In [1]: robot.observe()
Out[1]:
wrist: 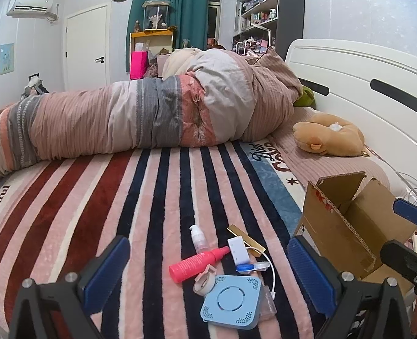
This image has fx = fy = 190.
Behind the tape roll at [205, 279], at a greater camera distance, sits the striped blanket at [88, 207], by 12.1 cm.
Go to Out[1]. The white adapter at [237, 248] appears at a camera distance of 31.6 cm.
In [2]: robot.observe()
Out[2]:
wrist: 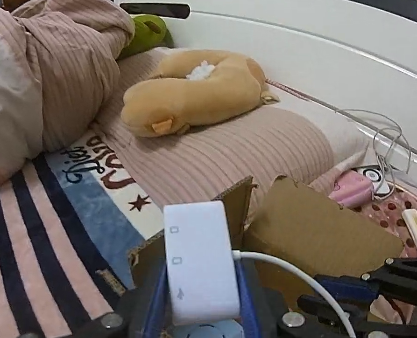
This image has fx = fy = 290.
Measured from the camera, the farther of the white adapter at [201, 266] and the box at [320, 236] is the box.
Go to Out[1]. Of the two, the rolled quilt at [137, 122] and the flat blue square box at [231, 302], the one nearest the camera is the flat blue square box.
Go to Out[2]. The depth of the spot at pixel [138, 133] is 48.7 cm.
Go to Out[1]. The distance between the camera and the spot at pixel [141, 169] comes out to 55.1 cm.
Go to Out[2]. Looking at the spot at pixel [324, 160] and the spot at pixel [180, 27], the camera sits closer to the spot at pixel [324, 160].
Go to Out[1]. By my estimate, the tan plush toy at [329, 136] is 50.6 cm from the camera.
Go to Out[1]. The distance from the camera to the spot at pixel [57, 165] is 52.3 cm.
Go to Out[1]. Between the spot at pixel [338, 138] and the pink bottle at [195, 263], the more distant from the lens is the spot at pixel [338, 138].
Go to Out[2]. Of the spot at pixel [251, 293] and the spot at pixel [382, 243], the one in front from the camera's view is the spot at pixel [251, 293].
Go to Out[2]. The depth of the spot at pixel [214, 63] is 62.5 cm.
